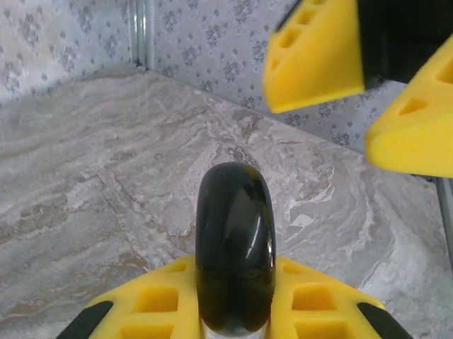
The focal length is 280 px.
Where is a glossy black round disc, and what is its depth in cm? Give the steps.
Location: (235, 241)
Edges: (195, 250), (275, 250)
Size in the image = 275 - 195 = 80 px
Actual size: about 1.9 cm
Distance from the camera = focal length * actual size / size in the image = 280 * 1.9 / 80 = 6.7 cm
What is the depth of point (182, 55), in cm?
67.4
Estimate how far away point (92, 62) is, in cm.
59.8
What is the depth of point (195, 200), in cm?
37.6
